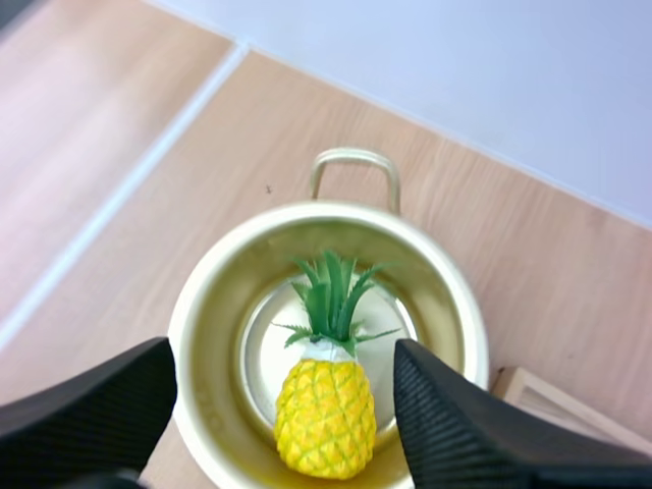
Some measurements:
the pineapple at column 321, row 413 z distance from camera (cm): 20.2
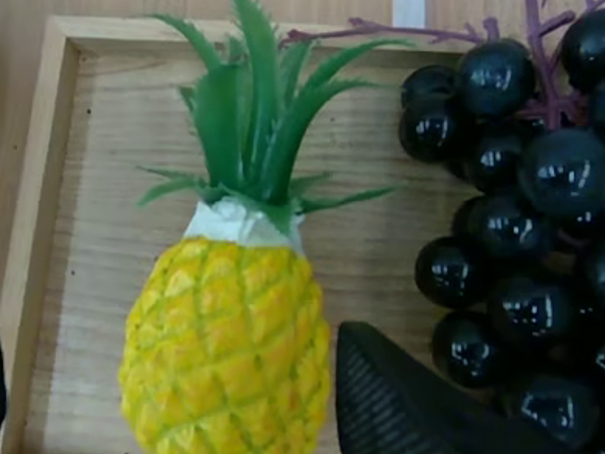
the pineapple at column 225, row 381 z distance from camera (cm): 14.2
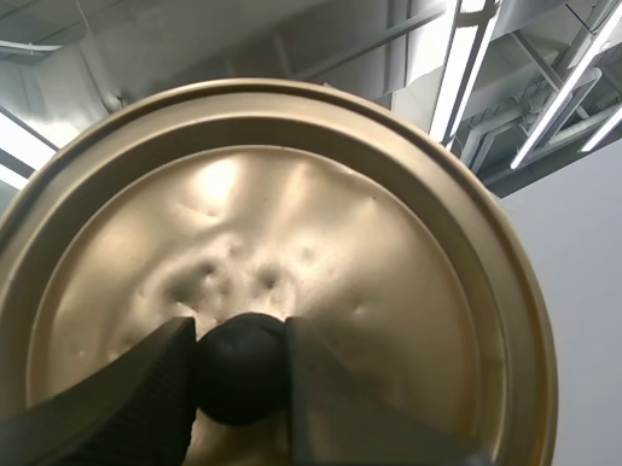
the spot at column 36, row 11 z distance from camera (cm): 120.3
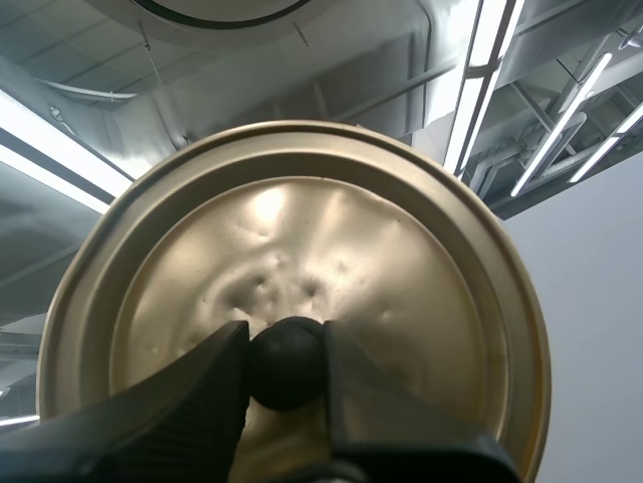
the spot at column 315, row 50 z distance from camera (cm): 145.5
